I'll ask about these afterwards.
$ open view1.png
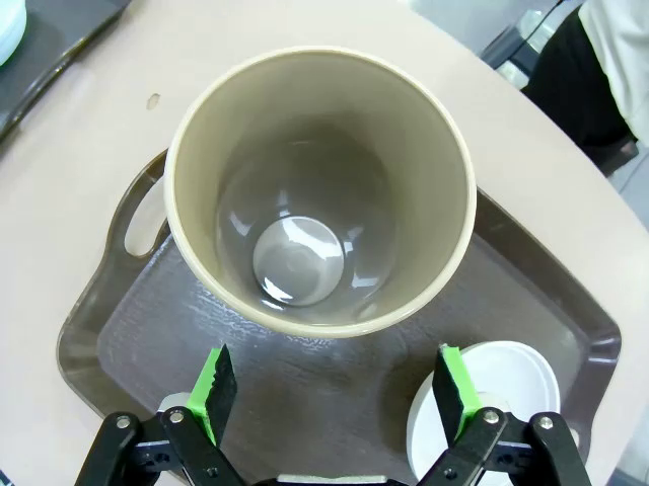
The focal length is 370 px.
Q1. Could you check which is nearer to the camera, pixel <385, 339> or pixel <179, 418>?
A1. Comparing how far pixel <385, 339> and pixel <179, 418> are from the camera, the nearer is pixel <179, 418>.

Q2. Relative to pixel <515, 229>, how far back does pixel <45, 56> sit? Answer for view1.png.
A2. Relative to pixel <515, 229>, pixel <45, 56> is further back by 0.046 m.

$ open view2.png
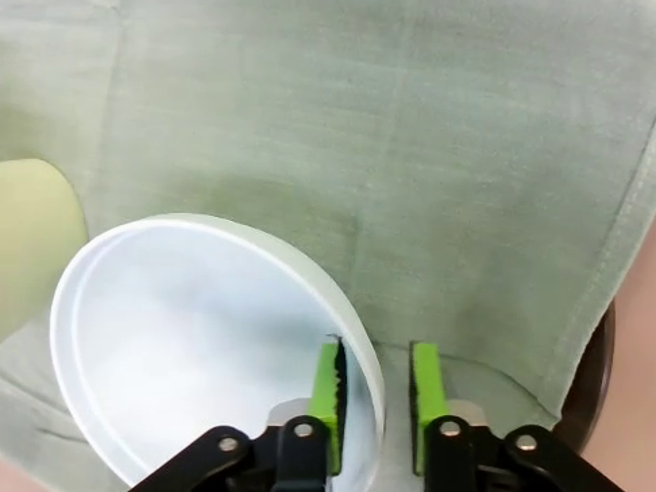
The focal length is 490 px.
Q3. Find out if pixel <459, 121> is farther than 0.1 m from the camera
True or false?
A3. true

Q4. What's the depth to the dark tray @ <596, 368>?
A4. The dark tray @ <596, 368> sits 0.153 m from the camera.

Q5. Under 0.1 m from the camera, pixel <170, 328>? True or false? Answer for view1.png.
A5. false

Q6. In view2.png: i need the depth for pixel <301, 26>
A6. The camera is separated from pixel <301, 26> by 0.154 m.

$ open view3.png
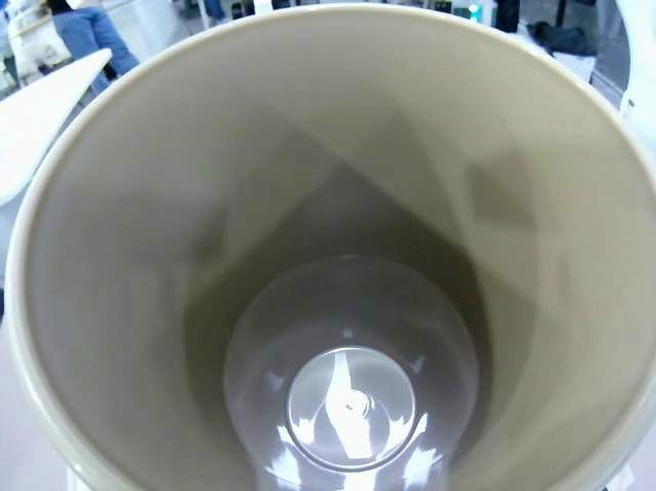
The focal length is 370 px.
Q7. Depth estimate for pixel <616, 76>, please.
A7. The camera's distance to pixel <616, 76> comes out to 1.897 m.

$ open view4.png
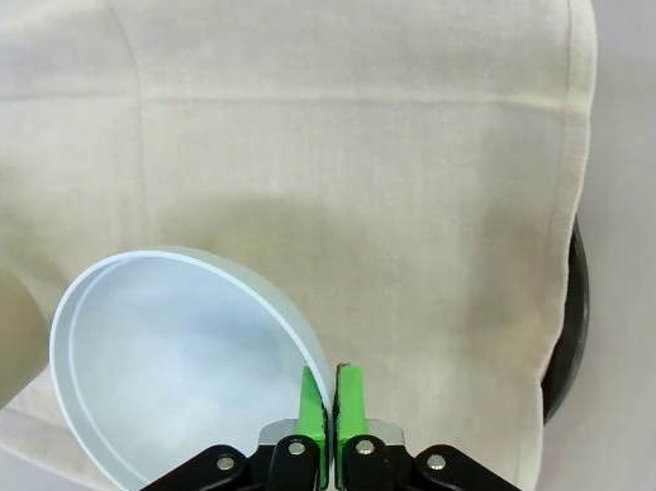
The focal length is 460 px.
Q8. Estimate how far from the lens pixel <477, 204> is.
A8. The photo places pixel <477, 204> at a depth of 0.186 m.

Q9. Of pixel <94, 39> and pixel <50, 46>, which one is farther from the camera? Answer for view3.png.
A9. Between pixel <50, 46> and pixel <94, 39>, the object deeper in the scene is pixel <50, 46>.

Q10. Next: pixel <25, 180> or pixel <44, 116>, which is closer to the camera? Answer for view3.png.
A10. Of pixel <25, 180> and pixel <44, 116>, the one in front from the camera's view is pixel <25, 180>.

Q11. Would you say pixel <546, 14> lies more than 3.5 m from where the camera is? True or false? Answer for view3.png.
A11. false

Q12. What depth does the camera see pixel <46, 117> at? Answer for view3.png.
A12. By my estimate, pixel <46, 117> is 0.621 m from the camera.

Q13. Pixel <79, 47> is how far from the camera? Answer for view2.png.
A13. Looking through the camera, pixel <79, 47> is about 0.189 m away.

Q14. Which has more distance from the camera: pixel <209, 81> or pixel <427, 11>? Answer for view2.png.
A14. Of pixel <427, 11> and pixel <209, 81>, the one with the larger depth is pixel <209, 81>.

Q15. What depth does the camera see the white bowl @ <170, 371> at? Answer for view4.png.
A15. The estimated depth of the white bowl @ <170, 371> from the camera is 0.184 m.

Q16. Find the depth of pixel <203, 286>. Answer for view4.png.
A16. The depth of pixel <203, 286> is 0.168 m.

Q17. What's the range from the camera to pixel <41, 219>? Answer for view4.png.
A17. Pixel <41, 219> is at a depth of 0.255 m.

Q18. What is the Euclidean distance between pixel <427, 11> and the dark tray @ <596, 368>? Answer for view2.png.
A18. Between pixel <427, 11> and the dark tray @ <596, 368>, the distance is 0.135 m.

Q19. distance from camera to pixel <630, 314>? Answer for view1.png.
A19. The range from the camera to pixel <630, 314> is 0.238 m.

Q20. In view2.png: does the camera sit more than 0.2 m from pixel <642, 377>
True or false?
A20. false

